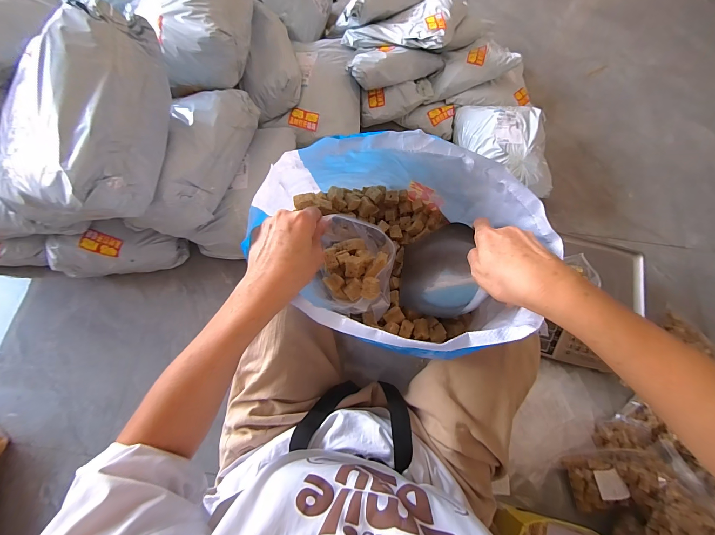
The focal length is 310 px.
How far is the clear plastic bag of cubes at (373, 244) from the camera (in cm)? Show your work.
Endpoints: (356, 218), (356, 313)
Real span ≈ 12.1 cm
Apparent span = 313 - 218 = 95 px
Depth = focal length × real span / apparent span = 310 × 12.1 / 95 = 39.5 cm
